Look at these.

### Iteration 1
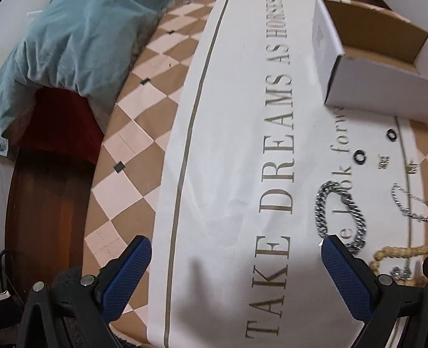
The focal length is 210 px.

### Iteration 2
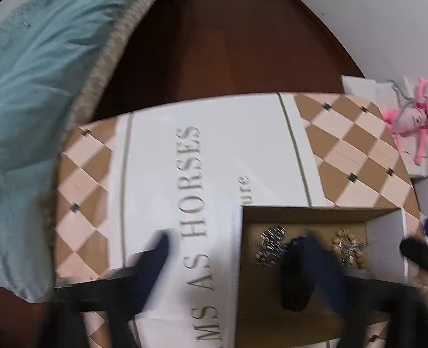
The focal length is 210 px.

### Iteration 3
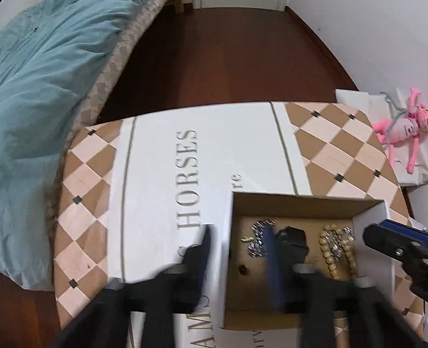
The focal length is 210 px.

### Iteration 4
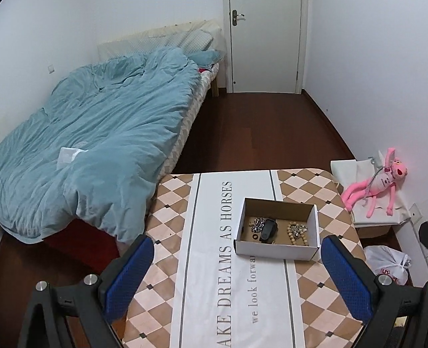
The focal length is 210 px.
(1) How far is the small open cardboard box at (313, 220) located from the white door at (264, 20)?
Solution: Just about 2.214m.
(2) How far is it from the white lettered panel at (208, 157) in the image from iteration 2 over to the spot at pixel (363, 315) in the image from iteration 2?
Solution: Looks like 0.226m.
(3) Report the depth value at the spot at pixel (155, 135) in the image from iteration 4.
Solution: The spot at pixel (155, 135) in the image from iteration 4 sits about 0.674m away.
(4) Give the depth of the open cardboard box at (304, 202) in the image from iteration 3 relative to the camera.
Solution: About 0.184m from the camera.
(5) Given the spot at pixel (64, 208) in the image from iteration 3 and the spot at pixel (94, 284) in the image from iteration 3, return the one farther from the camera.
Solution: The spot at pixel (64, 208) in the image from iteration 3 lies farther out.
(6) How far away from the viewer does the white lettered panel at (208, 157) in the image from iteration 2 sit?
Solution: Around 0.250m.
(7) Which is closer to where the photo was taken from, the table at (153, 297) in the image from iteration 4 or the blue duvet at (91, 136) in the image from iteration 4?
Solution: The table is the nearer one.
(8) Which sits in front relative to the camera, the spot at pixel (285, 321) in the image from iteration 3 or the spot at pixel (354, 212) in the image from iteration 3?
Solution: The spot at pixel (285, 321) in the image from iteration 3 is the nearer one.
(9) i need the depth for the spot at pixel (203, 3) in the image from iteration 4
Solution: Around 1.633m.
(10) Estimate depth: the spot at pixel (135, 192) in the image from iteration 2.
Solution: I'd say 0.238m.
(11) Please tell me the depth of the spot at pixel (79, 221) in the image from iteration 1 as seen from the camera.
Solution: It's 0.773m away.
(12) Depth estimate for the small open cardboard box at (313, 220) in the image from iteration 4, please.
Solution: The small open cardboard box at (313, 220) in the image from iteration 4 sits about 0.424m away.
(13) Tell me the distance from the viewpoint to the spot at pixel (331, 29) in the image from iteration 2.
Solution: 0.968m.
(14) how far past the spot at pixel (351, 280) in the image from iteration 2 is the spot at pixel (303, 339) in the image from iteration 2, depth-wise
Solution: by 0.056m
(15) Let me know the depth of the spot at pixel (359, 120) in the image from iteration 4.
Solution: Roughly 1.073m from the viewpoint.
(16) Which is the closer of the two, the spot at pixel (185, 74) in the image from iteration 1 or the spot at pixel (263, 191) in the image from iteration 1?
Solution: The spot at pixel (263, 191) in the image from iteration 1 is in front.
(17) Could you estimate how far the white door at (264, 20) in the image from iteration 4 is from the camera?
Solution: Estimated at 1.711m.
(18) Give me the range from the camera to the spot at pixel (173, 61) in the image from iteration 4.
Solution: About 1.379m.
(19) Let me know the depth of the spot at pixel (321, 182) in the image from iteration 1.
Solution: Approximately 0.157m.
